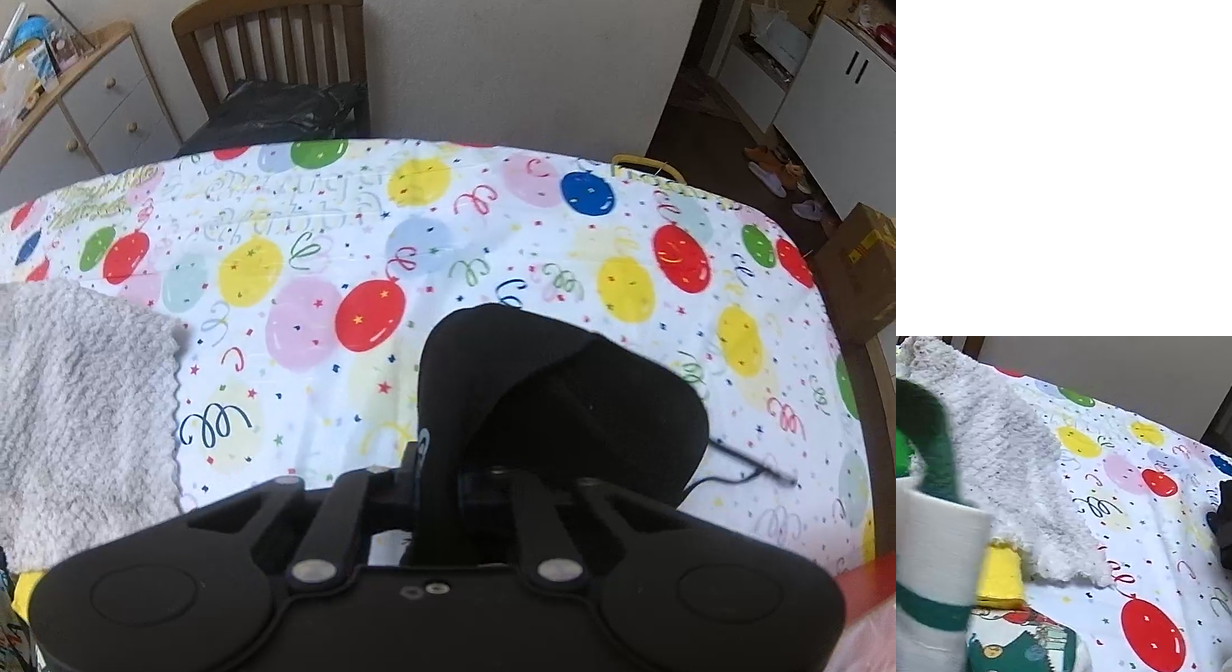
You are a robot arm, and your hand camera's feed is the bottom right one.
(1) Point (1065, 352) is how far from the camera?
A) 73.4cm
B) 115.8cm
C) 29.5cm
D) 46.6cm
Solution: B) 115.8cm
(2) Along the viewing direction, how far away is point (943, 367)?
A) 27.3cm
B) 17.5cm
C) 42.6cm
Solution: A) 27.3cm
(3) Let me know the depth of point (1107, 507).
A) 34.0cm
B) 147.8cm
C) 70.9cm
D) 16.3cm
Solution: A) 34.0cm
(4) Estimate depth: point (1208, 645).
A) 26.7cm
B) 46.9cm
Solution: A) 26.7cm
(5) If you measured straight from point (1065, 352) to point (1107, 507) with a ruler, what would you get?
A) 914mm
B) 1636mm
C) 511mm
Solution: A) 914mm
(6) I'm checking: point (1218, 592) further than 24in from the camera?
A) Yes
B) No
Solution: B) No
